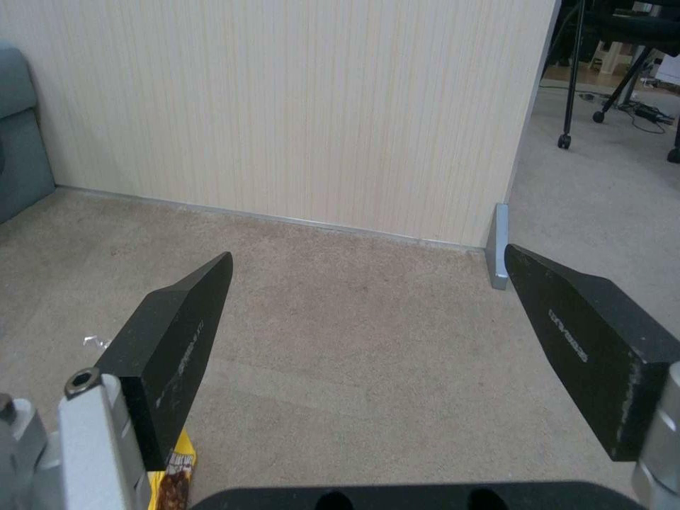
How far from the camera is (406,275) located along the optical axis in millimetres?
835

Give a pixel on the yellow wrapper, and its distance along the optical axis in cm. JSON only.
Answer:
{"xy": [174, 479], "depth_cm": 45.1}

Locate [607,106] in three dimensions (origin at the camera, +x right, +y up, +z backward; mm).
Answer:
(1586, 677, -2050)

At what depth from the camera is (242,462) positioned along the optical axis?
0.493 m

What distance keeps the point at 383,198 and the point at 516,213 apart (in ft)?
1.671

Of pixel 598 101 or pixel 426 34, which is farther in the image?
pixel 598 101

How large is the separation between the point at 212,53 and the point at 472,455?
821 mm

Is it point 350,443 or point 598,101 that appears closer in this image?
point 350,443

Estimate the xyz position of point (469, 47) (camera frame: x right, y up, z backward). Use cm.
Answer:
(27.8, 34.5, -75.3)

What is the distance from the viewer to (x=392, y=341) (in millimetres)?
682

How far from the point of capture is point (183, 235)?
874 millimetres

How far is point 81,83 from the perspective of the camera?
0.854m

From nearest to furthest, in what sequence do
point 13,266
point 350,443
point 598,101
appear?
point 350,443 → point 13,266 → point 598,101

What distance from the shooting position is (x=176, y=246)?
2.750 ft

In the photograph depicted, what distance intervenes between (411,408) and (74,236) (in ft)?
2.750

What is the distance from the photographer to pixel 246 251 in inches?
33.46

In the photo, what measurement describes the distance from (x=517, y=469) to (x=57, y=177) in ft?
4.029

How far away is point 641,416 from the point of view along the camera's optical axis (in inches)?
3.07
